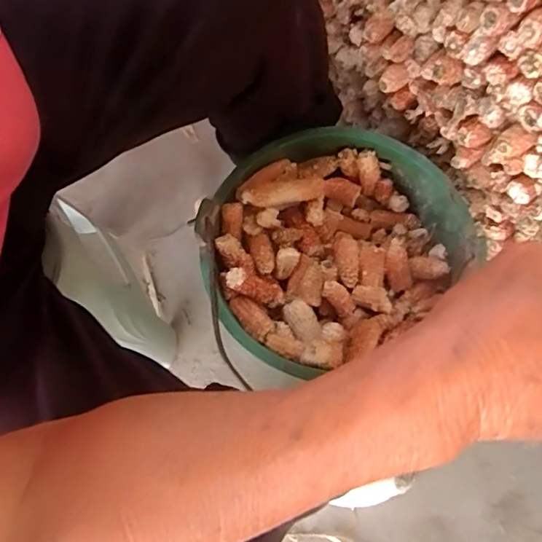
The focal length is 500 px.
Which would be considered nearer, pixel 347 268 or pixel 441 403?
pixel 441 403

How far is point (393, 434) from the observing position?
20.8 centimetres

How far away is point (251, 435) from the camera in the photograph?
221mm

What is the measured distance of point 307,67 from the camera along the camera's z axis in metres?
0.522

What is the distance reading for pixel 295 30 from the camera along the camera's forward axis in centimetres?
48.9

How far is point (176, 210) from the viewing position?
897 millimetres

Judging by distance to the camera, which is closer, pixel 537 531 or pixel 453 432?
pixel 453 432

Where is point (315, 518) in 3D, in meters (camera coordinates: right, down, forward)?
(0.063, 0.345, 0.702)

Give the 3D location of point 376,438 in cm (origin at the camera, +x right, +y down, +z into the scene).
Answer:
(4.4, 7.0, 21.0)

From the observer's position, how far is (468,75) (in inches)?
20.53

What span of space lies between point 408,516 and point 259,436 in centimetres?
57.1

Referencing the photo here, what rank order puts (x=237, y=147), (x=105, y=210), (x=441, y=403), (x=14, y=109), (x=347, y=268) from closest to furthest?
(x=441, y=403) < (x=14, y=109) < (x=347, y=268) < (x=237, y=147) < (x=105, y=210)

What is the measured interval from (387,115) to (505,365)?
53.2 centimetres

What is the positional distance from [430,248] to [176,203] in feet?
1.517

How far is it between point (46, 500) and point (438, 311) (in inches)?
7.57

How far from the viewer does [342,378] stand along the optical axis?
219 millimetres

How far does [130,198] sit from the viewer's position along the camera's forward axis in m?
0.934

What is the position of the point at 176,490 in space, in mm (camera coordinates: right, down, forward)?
(-41, 96, 219)

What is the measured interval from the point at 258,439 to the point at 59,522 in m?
0.093

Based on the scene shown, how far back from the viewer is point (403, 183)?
25.63 inches

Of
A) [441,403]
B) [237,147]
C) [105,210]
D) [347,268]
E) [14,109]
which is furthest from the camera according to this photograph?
[105,210]

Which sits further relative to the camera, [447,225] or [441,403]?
[447,225]

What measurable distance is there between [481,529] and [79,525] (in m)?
0.627
